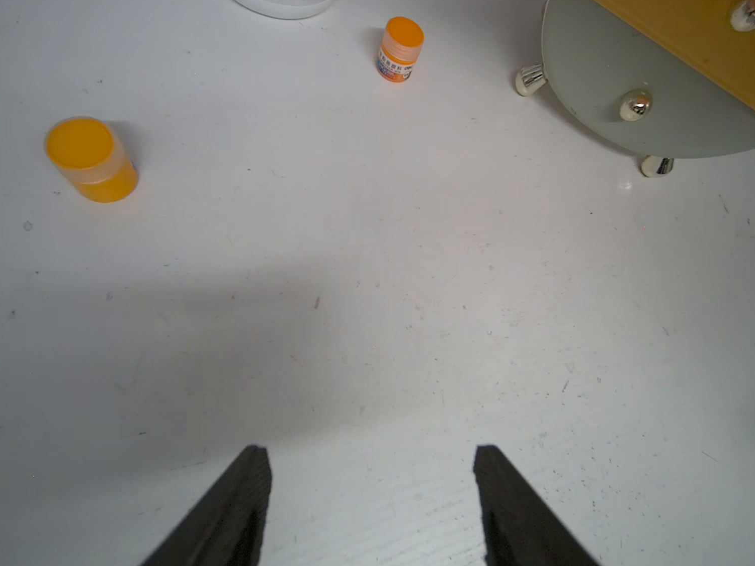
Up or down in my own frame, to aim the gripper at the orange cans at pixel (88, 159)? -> Up.
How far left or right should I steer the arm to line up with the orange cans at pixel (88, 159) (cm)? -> 15.2 centimeters to the left.
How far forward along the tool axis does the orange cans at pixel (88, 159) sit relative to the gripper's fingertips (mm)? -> 124 millimeters.
